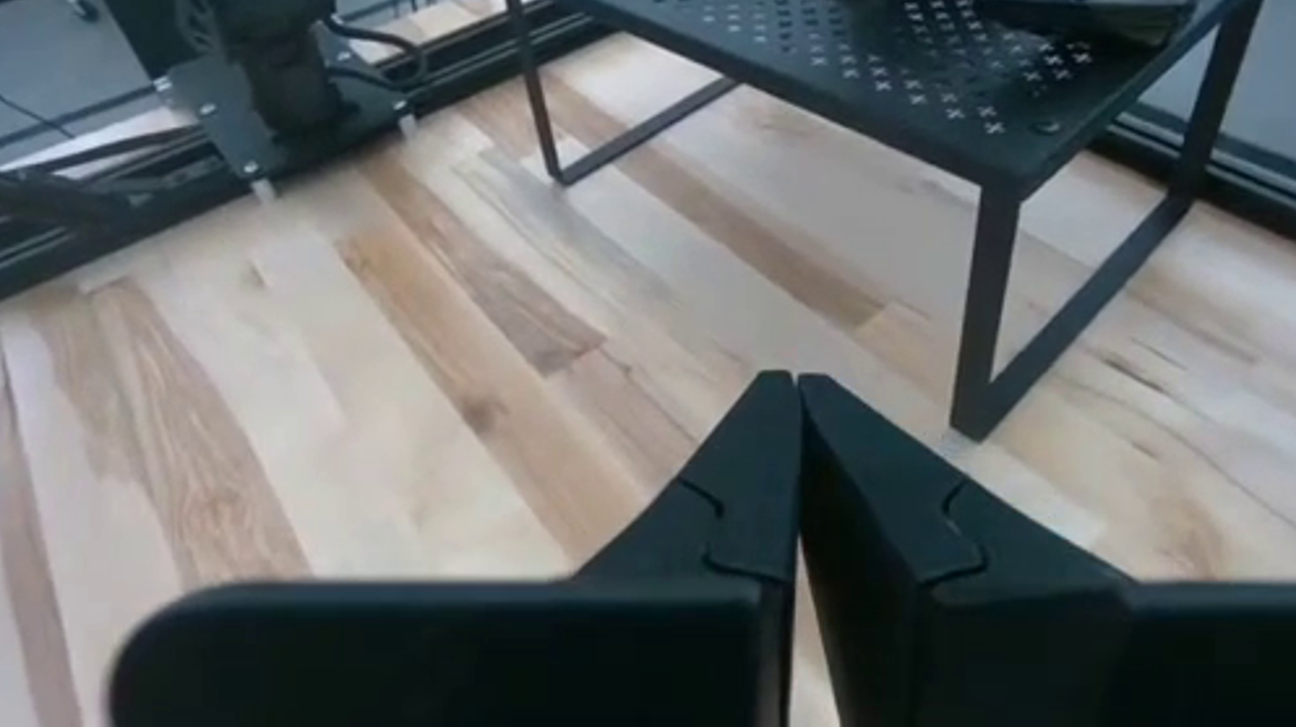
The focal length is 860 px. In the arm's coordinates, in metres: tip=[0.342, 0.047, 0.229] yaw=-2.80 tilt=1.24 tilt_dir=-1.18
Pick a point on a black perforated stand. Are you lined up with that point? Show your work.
Black perforated stand: pixel (885, 48)
Spot straight below the gripper: below the image
Offset right in the image ≈ 0.048 m
Offset up in the image ≈ 0.258 m
Image right, in the arm's axes = (cos(yaw), sin(yaw)) = (cos(-2.80), sin(-2.80)) = (-0.942, -0.335)
Image up, in the arm's axes = (-sin(yaw), cos(yaw)) = (0.335, -0.942)
Move = offset right × image right + offset up × image up = 0.048 × (-0.942, -0.335) + 0.258 × (0.335, -0.942) = (0.041, -0.259) m
Target = tip + move = (0.342, 0.047) + (0.041, -0.259) = (0.383, -0.212) m
Length of the move = √(0.041² + (-0.259)²) = 0.262 m
Lined up (within 0.02 m)? 0.262 ≥ 0.02, so no
